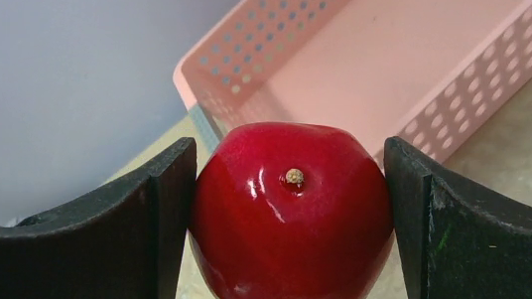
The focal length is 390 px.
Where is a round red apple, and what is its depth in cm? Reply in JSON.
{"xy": [291, 228], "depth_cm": 10.7}
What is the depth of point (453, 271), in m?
0.085
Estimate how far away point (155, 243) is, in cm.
10.0
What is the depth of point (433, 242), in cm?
9.7
